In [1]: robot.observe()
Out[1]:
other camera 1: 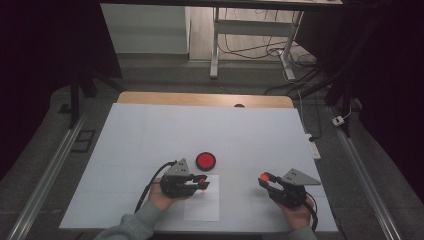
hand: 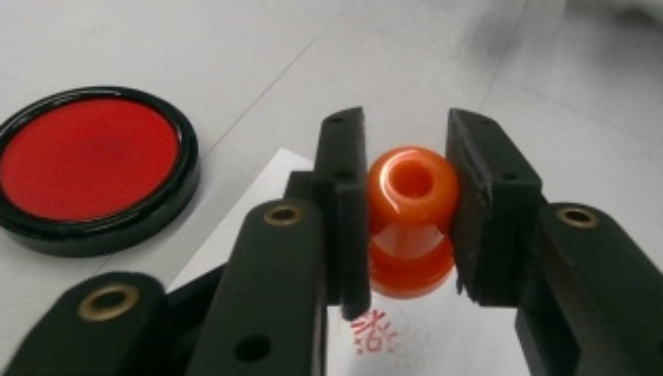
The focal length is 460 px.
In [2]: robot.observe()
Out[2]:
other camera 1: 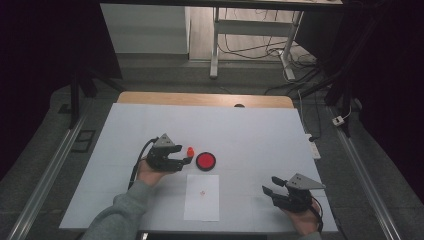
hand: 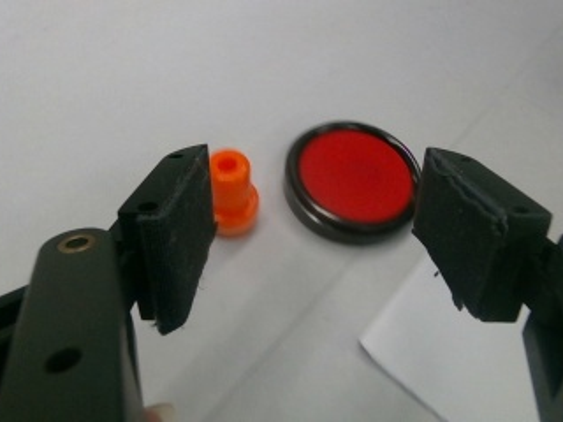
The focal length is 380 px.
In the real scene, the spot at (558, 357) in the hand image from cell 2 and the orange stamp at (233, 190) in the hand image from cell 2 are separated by 0.114 m, point to point.
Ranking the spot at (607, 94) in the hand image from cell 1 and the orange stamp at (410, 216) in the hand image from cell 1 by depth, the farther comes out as the spot at (607, 94) in the hand image from cell 1.
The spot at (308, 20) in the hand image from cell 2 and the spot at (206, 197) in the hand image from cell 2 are 0.217 m apart.
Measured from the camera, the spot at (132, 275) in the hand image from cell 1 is 0.065 m away.
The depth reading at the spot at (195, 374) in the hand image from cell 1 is 0.048 m.
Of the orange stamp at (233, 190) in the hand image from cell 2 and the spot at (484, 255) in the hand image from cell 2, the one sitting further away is the orange stamp at (233, 190) in the hand image from cell 2.
